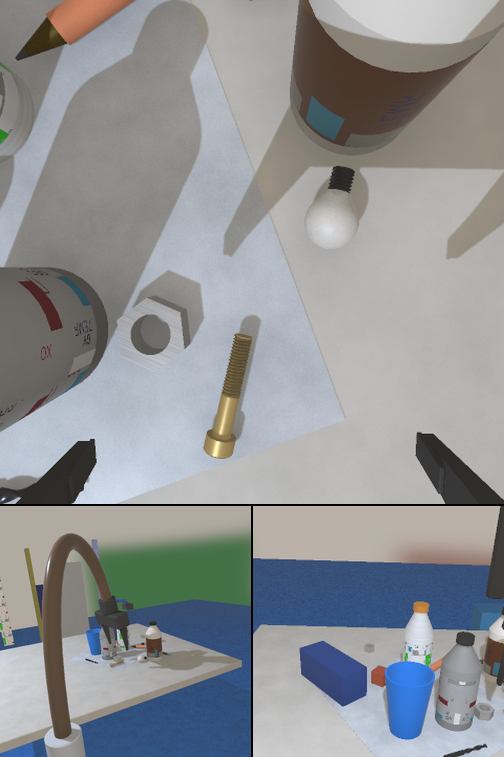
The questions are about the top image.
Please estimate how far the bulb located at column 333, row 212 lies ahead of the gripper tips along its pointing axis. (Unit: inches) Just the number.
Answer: 3
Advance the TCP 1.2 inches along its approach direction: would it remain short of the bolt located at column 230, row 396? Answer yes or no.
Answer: yes
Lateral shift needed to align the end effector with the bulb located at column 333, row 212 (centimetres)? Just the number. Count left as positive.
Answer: -4
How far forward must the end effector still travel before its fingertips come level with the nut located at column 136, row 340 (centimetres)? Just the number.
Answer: 8
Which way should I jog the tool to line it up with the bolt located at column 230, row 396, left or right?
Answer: left
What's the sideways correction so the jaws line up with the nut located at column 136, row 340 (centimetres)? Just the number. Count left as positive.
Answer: 6
